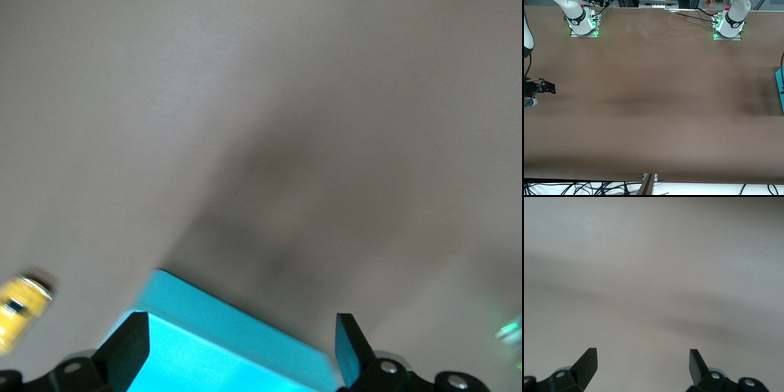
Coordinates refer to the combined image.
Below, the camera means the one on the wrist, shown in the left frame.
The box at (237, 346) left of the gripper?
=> Yes
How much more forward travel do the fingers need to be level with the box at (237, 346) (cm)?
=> 17.8
